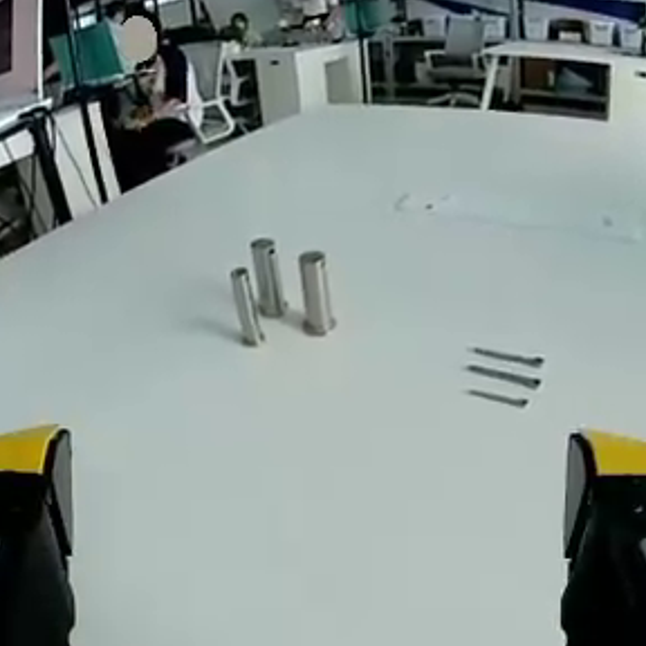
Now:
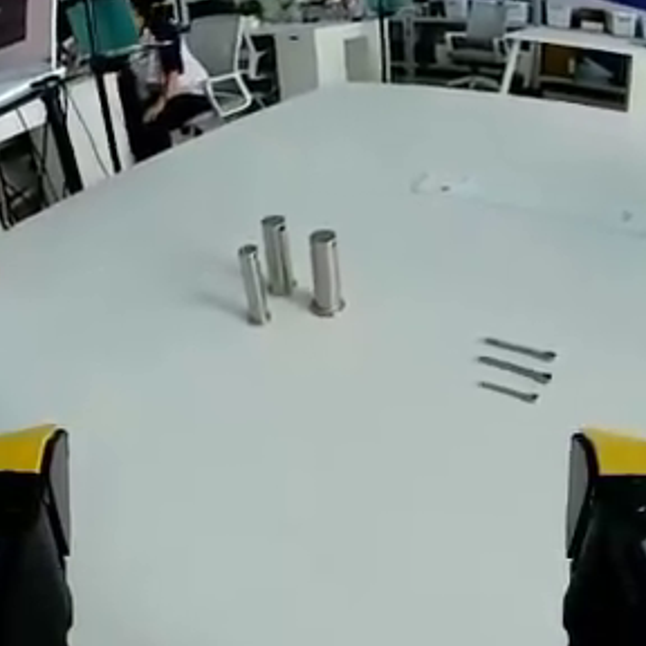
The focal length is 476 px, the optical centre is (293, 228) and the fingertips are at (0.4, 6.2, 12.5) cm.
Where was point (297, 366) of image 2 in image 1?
[289, 385]
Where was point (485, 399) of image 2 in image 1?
[475, 406]
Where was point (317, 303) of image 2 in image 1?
[309, 323]
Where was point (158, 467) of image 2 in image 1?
[157, 485]
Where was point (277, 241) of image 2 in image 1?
[267, 263]
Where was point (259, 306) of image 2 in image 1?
[252, 327]
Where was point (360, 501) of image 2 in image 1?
[358, 510]
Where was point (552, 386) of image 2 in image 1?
[541, 391]
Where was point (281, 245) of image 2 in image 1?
[271, 267]
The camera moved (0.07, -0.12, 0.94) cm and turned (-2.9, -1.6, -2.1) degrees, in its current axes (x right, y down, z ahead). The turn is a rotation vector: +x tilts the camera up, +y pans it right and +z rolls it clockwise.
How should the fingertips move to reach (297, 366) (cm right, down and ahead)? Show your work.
In image 1: (289, 385)
Lens distortion: small
Without the rotation = (289, 385) rotated by (2.9, 1.6, 2.1) degrees = (297, 359)
Shift in y = 359 - 366 = -7 px, too small to triangulate
Depth by eye ≈ 31.2 cm
Right of the camera ≈ 0.2 cm
Down from the camera ≈ 9.3 cm
Offset = (right, down, depth) - fingertips = (0.2, 9.3, 31.2) - (0.4, 6.2, 12.5) = (-0.2, 3.1, 18.7) cm
Between the fingers? no
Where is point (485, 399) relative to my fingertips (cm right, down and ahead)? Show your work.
In image 1: (475, 406)
Lens distortion: too large to triangulate
Depth by eye ≈ 26.4 cm
Right of the camera ≈ 11.9 cm
Down from the camera ≈ 10.6 cm
Offset = (right, down, depth) - fingertips = (11.9, 10.6, 26.4) - (0.4, 6.2, 12.5) = (11.5, 4.4, 13.9) cm
Between the fingers? no
